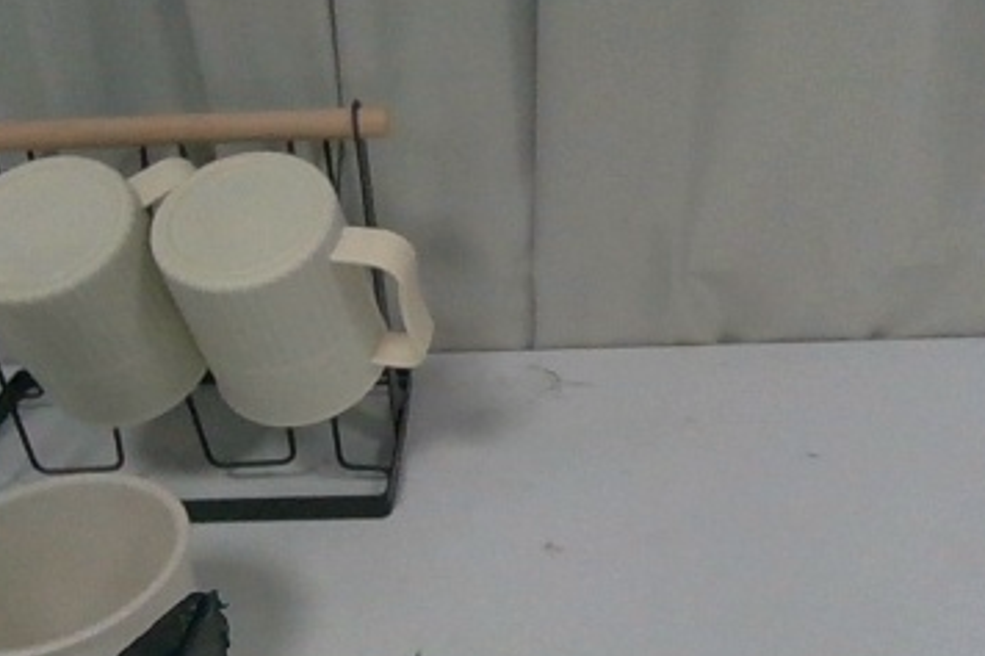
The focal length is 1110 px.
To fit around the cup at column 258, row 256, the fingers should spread 0.09 m.
